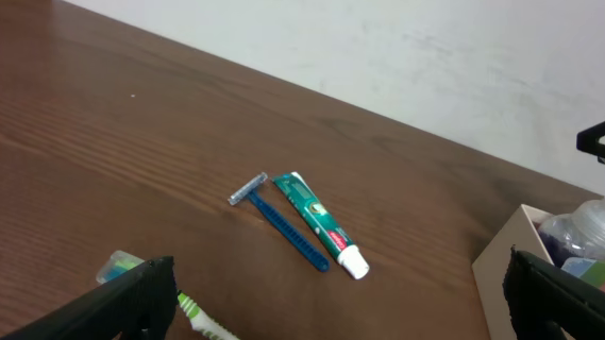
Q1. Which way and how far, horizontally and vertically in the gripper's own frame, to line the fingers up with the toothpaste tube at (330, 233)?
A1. Left by 0.4cm, then down by 13.7cm.

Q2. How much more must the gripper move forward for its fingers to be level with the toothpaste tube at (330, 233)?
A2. 18.2cm.

